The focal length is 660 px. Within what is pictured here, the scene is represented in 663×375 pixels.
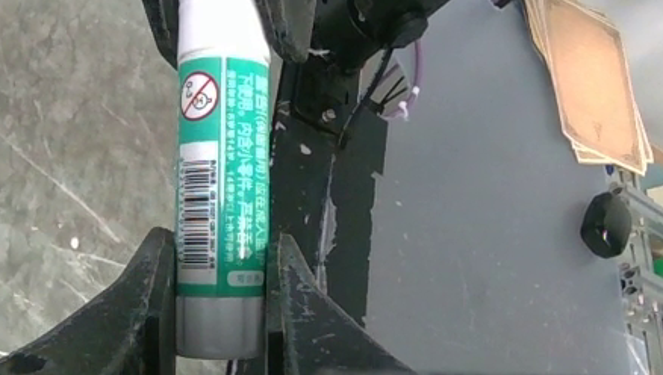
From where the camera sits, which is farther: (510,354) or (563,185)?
(563,185)

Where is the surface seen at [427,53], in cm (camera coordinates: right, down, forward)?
(11.0, -15.7, 77.4)

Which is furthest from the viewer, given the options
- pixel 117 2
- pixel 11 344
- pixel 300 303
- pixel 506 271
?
pixel 506 271

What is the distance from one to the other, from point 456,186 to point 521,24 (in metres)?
0.34

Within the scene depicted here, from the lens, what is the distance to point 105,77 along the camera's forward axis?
1.635ft

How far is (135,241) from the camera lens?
18.42 inches

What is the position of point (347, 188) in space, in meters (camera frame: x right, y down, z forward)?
(0.013, 0.000, 0.614)

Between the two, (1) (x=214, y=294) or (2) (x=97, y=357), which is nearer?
(2) (x=97, y=357)

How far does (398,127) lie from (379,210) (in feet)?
0.36

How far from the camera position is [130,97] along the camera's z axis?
0.51 meters

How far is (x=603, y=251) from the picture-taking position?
2.695ft

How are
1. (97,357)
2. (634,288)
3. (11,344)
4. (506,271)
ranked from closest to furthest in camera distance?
(97,357)
(11,344)
(506,271)
(634,288)

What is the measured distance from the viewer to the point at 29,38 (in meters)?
0.47

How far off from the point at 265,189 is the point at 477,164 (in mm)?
649

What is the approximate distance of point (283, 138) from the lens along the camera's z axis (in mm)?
588

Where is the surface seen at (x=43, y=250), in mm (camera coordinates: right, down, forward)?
(-195, 43, 423)

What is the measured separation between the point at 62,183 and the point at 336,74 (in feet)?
0.98

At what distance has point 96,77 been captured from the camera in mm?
494

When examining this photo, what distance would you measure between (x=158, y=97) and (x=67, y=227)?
5.47 inches

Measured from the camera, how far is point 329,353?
8.2 cm

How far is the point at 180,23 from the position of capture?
133 millimetres

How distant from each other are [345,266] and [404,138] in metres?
0.18
